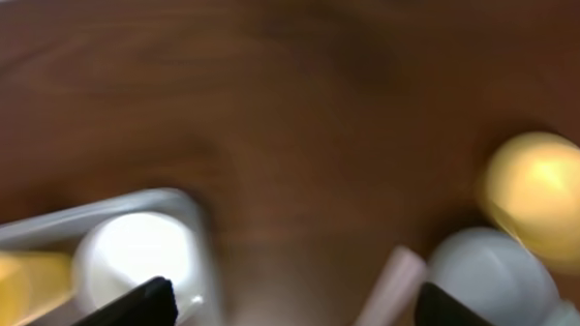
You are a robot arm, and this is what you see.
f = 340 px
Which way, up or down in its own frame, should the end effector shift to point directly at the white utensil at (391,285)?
down
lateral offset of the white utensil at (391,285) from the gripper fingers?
113 mm right
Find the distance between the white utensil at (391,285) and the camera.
380 mm
